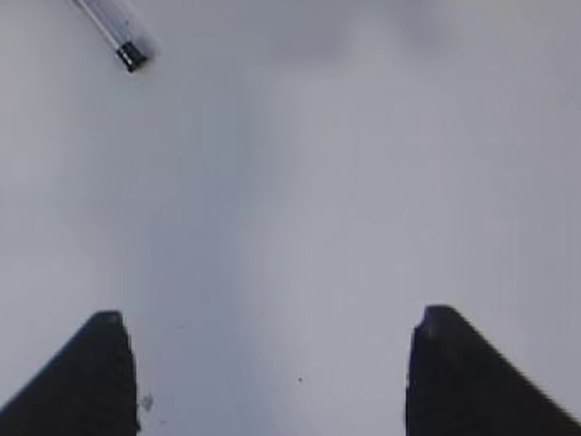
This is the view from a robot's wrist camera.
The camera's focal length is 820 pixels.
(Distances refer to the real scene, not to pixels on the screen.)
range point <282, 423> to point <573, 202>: 13 centimetres.
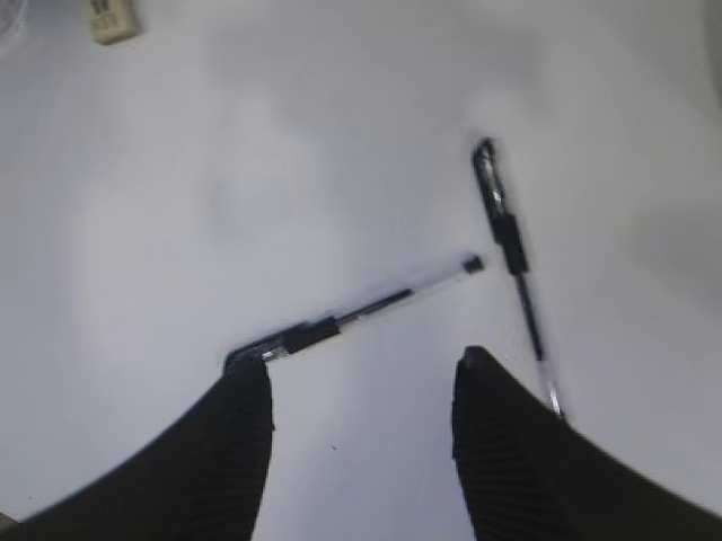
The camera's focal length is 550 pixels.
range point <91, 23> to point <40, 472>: 25 centimetres.
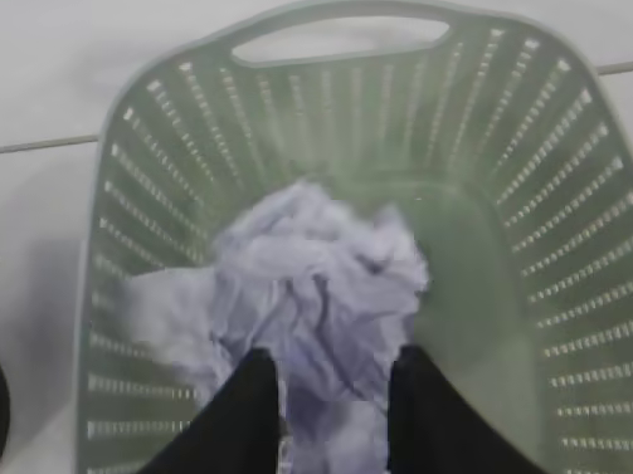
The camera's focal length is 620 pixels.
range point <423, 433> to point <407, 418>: 1 centimetre.
